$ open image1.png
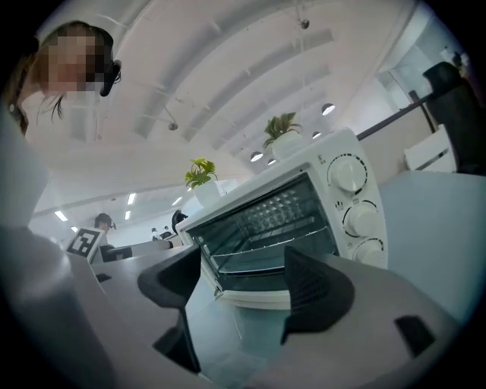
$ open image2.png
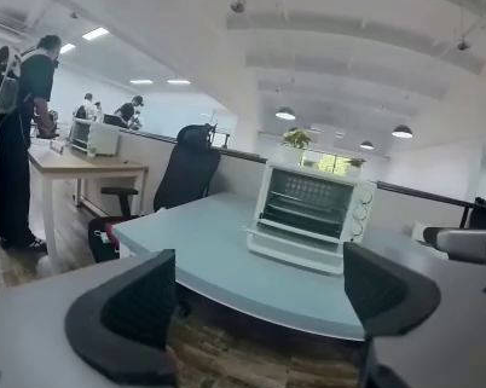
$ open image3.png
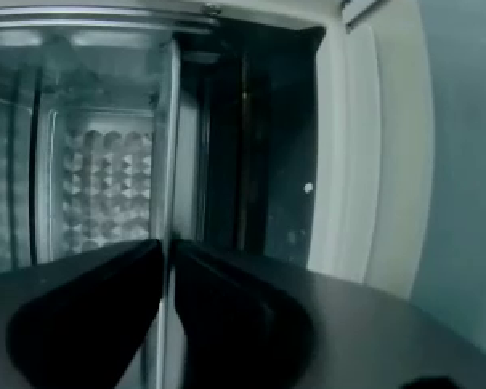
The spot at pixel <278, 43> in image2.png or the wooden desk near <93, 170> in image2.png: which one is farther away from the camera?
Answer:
spot at pixel <278, 43> in image2.png
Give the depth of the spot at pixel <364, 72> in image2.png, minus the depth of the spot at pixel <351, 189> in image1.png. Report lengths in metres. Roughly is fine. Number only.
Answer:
2.8
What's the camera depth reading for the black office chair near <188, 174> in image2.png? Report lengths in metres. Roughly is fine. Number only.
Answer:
1.1
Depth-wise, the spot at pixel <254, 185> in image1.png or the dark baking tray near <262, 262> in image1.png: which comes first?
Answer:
spot at pixel <254, 185> in image1.png
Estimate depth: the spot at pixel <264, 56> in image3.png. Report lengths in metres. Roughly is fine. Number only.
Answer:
0.1
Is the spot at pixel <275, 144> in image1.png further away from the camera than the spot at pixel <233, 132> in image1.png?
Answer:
No.
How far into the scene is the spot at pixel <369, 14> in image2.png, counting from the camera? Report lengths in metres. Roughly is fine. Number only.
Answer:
1.6
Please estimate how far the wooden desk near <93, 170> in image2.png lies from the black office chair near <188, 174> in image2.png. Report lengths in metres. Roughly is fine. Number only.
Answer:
0.6
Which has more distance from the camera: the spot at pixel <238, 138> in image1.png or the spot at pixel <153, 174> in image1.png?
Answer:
spot at pixel <238, 138> in image1.png
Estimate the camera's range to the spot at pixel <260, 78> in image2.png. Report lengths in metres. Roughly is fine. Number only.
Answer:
4.3
